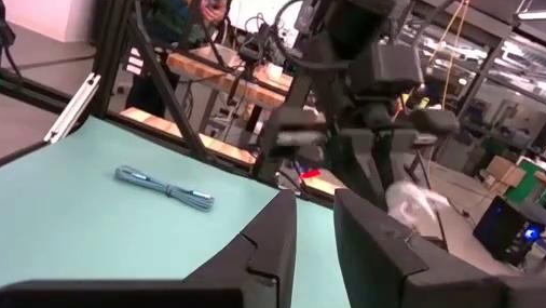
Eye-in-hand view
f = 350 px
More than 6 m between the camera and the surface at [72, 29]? No
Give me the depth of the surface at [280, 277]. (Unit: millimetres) Approximately 61 mm
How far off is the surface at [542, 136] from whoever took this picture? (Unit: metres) Approximately 4.531 m
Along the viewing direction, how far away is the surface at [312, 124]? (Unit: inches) Approximately 11.0 in
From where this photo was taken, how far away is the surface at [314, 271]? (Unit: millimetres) Approximately 536 mm
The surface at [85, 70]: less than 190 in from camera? Yes
